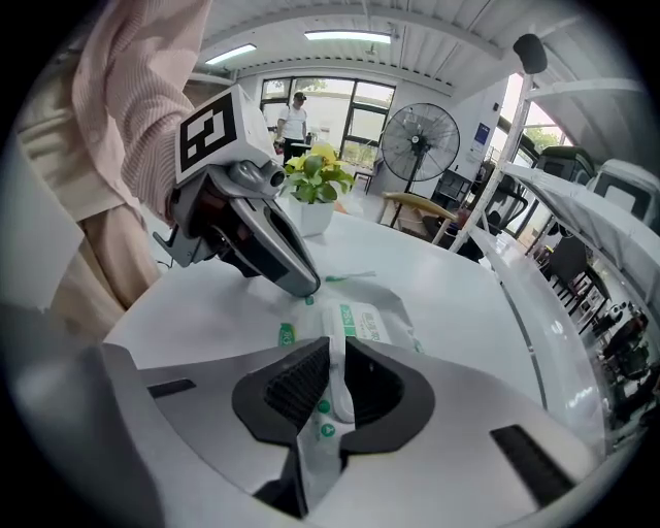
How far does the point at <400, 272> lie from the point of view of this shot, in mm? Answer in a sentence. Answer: The point at <400, 272> sits 265 mm from the camera.
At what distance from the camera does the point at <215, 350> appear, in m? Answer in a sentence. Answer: The point at <215, 350> lies at roughly 0.117 m from the camera.
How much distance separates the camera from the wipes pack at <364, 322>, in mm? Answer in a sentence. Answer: The wipes pack at <364, 322> is at a depth of 139 mm.
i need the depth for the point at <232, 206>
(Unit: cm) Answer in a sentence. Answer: From where the picture was taken, the point at <232, 206> is about 9.8 cm away.
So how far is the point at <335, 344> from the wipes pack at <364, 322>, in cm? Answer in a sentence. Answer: Taking depth into account, the point at <335, 344> and the wipes pack at <364, 322> are 3.4 cm apart.
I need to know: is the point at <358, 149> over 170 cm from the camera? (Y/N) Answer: Y
